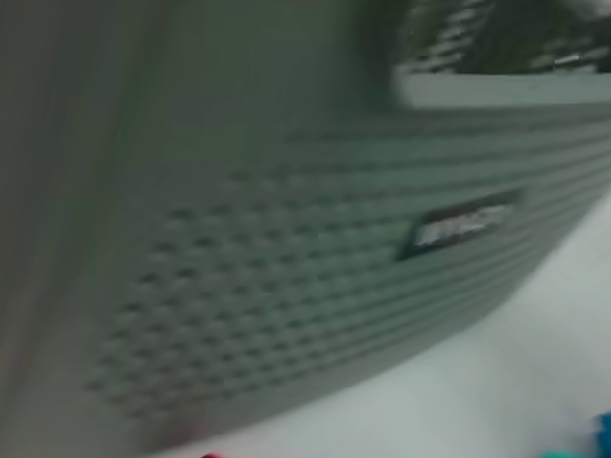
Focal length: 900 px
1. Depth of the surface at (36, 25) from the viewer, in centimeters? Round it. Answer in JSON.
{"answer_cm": 14}
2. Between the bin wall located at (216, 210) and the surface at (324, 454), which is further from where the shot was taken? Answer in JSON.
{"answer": "surface at (324, 454)"}
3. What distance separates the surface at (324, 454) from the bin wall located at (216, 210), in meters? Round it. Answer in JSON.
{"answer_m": 0.16}
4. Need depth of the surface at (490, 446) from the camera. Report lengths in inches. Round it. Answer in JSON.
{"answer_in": 15}
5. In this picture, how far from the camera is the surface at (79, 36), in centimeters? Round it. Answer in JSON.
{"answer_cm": 14}
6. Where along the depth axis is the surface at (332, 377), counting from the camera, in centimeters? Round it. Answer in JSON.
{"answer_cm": 32}
